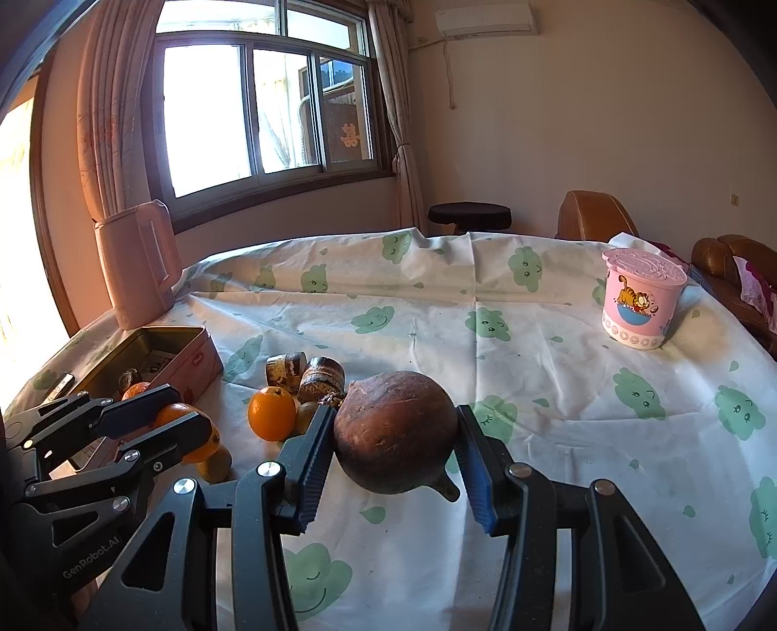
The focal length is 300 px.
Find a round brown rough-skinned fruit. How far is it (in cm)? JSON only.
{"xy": [395, 421], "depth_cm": 9.0}
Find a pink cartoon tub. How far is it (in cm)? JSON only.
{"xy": [646, 283], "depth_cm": 19.9}
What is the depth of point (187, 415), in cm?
11.5
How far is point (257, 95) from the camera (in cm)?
109.2
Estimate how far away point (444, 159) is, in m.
2.152
